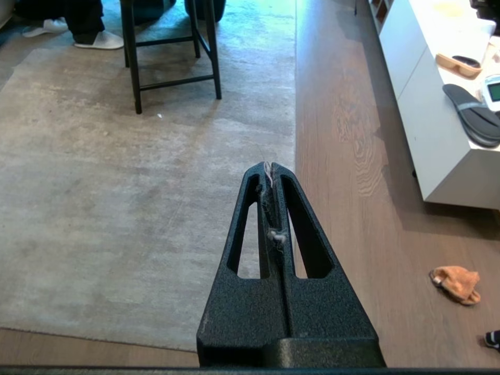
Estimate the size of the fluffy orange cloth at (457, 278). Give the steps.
Actual span ≈ 10.6 cm
Edges: (451, 295), (461, 267)
Apparent span = √((461 − 451)² + (295 − 267)²) = 30 px
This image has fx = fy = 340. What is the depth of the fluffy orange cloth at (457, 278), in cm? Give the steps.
Depth = focal length × actual span ÷ apparent span = 340 × 10.6 ÷ 30 = 120.1 cm
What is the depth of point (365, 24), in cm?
228.2
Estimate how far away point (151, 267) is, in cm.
117.9
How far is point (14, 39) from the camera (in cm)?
192.7
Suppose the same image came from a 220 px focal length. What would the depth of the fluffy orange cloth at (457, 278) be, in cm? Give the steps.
Depth = focal length × actual span ÷ apparent span = 220 × 10.6 ÷ 30 = 77.7 cm
